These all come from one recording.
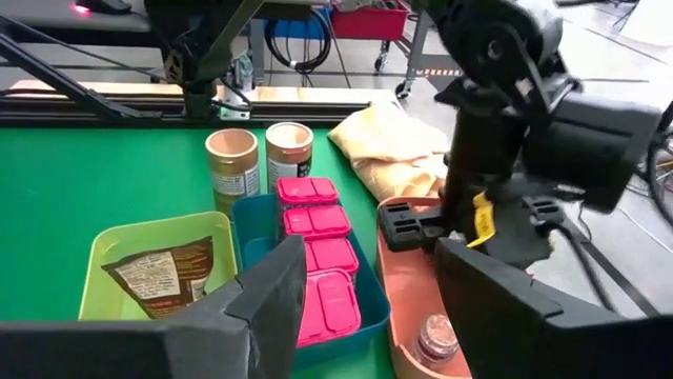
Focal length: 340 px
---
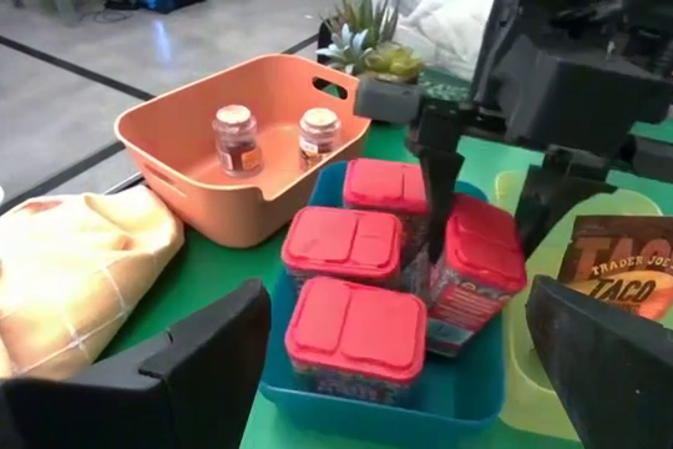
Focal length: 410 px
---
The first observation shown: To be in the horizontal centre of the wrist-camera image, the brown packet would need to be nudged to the right.
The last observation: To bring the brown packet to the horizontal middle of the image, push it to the left.
